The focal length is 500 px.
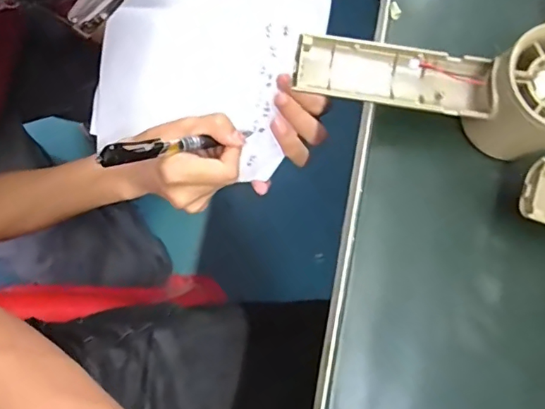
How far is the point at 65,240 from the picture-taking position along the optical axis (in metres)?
0.706

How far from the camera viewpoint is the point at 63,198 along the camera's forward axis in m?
0.469

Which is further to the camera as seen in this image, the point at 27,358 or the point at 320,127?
the point at 320,127

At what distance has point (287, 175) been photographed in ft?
2.685

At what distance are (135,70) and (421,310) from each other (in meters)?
0.341

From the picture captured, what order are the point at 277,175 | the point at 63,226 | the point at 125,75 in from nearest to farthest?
the point at 125,75, the point at 63,226, the point at 277,175

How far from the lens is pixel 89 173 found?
452 millimetres

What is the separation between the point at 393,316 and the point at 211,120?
208 millimetres

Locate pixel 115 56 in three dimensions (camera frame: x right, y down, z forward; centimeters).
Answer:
(-15.2, -14.4, 47.2)

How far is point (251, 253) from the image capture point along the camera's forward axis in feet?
2.860

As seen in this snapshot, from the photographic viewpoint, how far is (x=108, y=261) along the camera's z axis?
2.371 feet

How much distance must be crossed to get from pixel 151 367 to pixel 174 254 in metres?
0.522

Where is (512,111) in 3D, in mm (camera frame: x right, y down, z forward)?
(125, -49, 272)

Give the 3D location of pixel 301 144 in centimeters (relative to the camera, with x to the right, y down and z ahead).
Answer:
(2.3, -4.8, 40.2)

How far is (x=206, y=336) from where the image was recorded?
0.443 meters

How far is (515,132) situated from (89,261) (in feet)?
1.985

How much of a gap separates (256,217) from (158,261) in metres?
0.198

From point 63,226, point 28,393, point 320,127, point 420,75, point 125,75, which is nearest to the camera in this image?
point 28,393

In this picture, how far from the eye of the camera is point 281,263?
83.0 centimetres

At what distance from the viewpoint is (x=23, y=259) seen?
691mm

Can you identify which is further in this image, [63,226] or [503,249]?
[63,226]

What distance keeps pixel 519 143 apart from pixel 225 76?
0.833ft

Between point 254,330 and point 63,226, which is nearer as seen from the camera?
point 254,330
